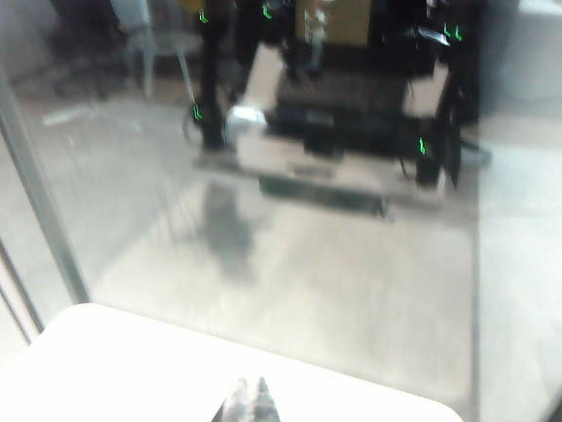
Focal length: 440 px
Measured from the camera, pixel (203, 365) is 74.0 cm away.
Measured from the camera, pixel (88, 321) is 81.6 cm away.
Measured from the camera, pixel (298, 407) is 68.1 cm away.
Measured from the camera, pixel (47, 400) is 69.0 cm away.
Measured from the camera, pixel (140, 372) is 73.0 cm away.
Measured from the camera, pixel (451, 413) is 67.3 cm away.
